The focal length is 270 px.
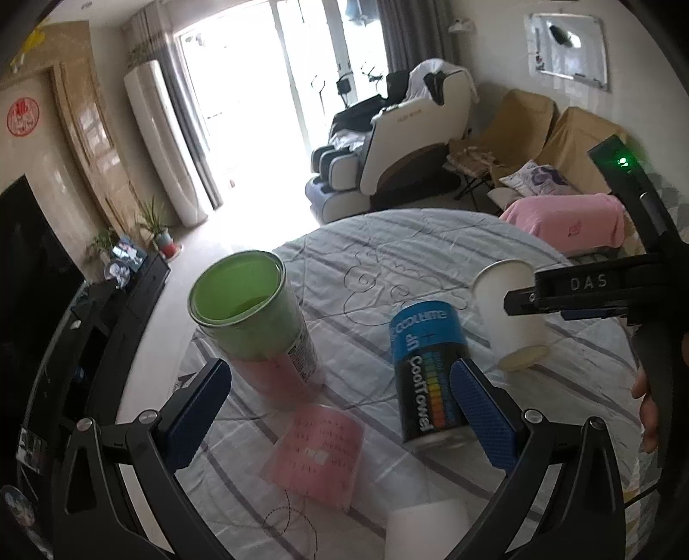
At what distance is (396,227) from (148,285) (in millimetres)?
1745

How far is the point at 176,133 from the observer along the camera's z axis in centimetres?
176.5

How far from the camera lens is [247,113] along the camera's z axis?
2.441 m

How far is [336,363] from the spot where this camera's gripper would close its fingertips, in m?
0.124

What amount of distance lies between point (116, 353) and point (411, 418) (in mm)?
1593

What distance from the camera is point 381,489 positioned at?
0.511ft

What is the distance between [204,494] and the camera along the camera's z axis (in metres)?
0.158

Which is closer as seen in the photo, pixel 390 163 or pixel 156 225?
pixel 390 163

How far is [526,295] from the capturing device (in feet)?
0.475

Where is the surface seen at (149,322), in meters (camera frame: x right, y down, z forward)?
(-1.237, 0.251, 1.400)

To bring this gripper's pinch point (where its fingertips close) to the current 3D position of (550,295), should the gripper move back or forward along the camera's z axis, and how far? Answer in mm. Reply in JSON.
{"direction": "back", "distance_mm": 23}

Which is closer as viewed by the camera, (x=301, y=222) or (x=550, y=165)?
(x=550, y=165)

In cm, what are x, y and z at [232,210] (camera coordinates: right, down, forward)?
(-101.1, -70.3, 232.9)

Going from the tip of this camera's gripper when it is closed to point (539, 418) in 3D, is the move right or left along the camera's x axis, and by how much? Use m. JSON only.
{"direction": "right", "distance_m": 0.063}

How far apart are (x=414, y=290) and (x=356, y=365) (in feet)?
0.363

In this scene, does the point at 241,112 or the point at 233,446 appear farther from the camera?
the point at 241,112

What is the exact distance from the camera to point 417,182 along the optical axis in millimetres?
1710

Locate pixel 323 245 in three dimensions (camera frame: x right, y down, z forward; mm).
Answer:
(-22, -57, 386)

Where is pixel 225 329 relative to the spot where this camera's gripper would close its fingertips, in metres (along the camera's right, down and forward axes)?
(-0.062, -0.009, 0.006)

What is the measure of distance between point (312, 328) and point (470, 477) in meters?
0.215

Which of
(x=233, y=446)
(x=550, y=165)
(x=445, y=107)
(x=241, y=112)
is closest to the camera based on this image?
(x=233, y=446)

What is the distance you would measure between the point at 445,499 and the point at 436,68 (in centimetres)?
217.9

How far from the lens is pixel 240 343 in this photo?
146 millimetres

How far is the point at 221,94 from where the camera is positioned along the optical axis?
87.51 inches

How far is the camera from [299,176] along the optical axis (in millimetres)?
2566

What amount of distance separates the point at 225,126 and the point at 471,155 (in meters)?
2.637

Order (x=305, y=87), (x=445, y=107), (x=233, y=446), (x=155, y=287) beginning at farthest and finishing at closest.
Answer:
(x=305, y=87), (x=155, y=287), (x=445, y=107), (x=233, y=446)
